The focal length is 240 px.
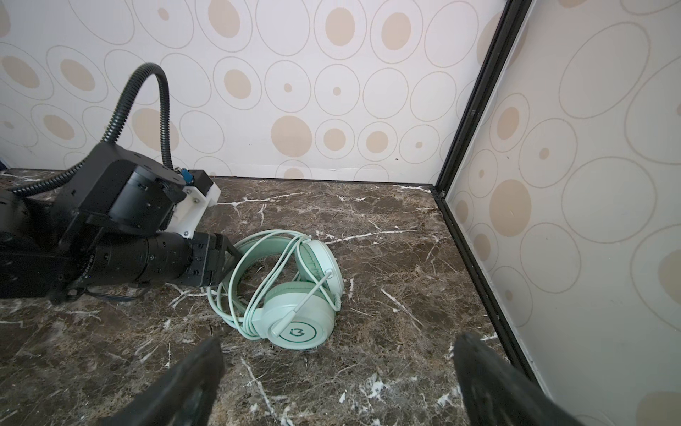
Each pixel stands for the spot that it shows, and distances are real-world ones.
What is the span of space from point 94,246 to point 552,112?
60.3cm

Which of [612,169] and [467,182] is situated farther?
[467,182]

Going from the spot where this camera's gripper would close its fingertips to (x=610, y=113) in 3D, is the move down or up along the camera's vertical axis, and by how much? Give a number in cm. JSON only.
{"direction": "up", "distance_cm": 16.5}

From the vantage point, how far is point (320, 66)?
51.1 centimetres

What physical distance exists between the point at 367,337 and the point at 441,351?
11.2 cm

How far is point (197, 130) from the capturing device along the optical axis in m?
0.595

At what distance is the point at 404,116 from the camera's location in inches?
22.87

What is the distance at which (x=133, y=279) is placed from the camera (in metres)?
0.241

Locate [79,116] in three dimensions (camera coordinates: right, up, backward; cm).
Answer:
(-61.6, 20.7, -56.4)

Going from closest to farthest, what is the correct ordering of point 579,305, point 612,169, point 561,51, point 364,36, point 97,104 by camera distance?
point 612,169 < point 579,305 < point 561,51 < point 364,36 < point 97,104

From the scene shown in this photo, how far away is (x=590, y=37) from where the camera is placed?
329 millimetres

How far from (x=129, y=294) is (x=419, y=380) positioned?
0.470 m

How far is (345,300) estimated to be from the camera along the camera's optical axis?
16.07 inches

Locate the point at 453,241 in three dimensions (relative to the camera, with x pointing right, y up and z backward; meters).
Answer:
(0.245, -0.065, -0.515)

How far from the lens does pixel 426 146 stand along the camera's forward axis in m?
0.630

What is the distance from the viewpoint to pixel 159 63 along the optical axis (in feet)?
1.649

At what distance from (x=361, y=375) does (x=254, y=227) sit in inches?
13.11

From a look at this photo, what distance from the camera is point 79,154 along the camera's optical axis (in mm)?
620

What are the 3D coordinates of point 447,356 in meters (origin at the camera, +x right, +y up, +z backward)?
(0.159, -0.204, -0.354)

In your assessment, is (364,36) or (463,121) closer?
(364,36)

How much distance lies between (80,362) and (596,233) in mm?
711

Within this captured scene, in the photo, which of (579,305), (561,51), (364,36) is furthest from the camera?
(364,36)

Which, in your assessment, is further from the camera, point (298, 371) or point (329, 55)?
point (329, 55)

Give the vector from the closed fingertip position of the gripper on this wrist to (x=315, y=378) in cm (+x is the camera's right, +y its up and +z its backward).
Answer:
(-3.3, -16.5, -23.1)

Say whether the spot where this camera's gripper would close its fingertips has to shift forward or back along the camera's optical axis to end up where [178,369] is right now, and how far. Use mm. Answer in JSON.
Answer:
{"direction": "back", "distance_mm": 22}

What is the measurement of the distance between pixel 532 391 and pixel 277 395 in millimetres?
333

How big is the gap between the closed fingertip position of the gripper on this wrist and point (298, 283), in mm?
231
